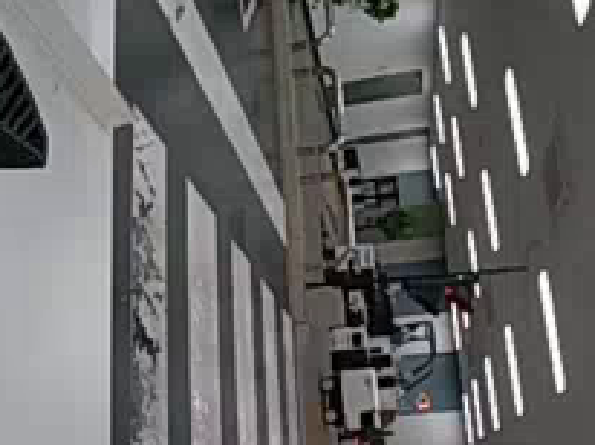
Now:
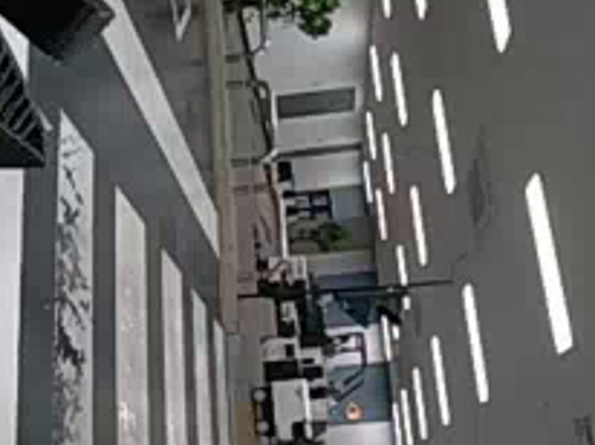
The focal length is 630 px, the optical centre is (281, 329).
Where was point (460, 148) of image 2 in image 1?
[535, 129]
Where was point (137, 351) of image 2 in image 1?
[208, 340]
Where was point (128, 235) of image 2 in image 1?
[199, 226]
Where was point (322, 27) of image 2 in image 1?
[388, 10]
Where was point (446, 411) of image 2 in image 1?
[519, 401]
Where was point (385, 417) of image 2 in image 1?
[455, 407]
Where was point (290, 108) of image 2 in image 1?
[356, 94]
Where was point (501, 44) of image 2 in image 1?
[580, 17]
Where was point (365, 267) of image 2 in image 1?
[434, 255]
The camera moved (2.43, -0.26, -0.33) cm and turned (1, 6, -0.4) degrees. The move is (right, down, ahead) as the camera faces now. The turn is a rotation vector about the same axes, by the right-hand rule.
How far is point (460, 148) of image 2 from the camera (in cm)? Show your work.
In image 1: (535, 129)
Lens distortion: small
Without the rotation = (535, 129) rotated by (-1, -6, 0.4) degrees = (461, 149)
Shift in x = 461 - 460 = 1 px, too small to triangulate
Estimated depth ~ 656.1 cm
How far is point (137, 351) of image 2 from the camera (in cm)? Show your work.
In image 1: (208, 340)
Lens distortion: small
Without the rotation = (208, 340) rotated by (-1, -6, 0.4) degrees = (140, 351)
Shift in x = 140 - 137 = 3 px, too small to triangulate
Estimated depth ~ 367.7 cm
